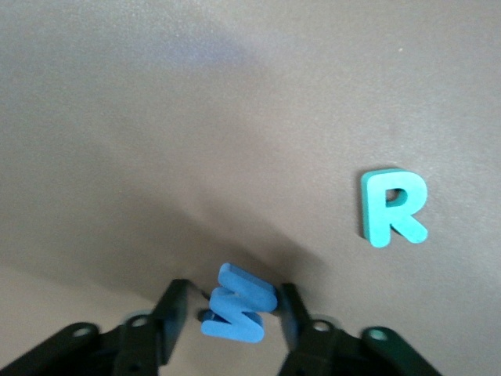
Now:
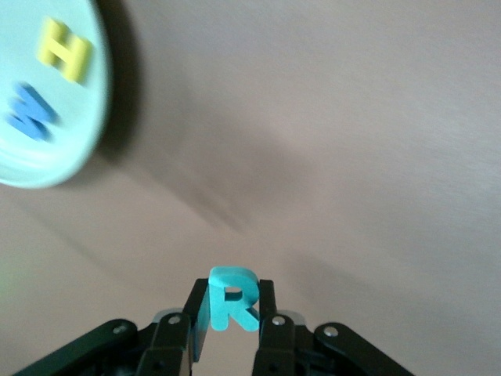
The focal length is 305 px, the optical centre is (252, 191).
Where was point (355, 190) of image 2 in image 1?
out of view
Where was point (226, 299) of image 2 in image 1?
moved
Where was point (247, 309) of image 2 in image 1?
moved
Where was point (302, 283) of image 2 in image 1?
[128, 39]
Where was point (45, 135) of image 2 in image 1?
out of view
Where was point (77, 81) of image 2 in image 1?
out of view
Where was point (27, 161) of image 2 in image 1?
out of view
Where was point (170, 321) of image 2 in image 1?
on the gripper
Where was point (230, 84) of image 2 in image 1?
out of view
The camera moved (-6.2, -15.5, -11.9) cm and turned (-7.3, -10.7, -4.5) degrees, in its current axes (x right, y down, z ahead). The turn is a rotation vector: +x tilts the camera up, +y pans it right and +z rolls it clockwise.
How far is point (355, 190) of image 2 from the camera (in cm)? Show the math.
Same point in image 1: out of view, so can't triangulate
Depth ≈ 20.3 cm
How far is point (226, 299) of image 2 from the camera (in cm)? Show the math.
Same point in image 1: it moved, so can't triangulate
Depth ≈ 14.5 cm
